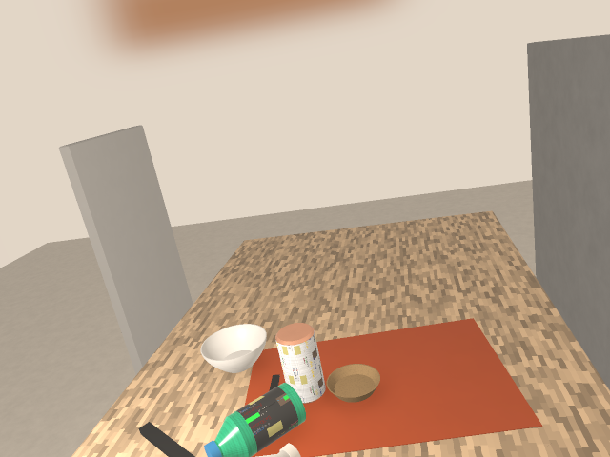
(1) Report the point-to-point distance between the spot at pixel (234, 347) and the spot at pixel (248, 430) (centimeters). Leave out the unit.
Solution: 31.7
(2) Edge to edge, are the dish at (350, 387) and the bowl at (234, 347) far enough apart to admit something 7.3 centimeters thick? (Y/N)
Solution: Y
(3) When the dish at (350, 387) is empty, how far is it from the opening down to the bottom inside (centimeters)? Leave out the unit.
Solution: 1.5
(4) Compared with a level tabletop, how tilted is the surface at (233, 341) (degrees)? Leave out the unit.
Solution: 54
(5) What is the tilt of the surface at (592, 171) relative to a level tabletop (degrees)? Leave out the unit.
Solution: 90
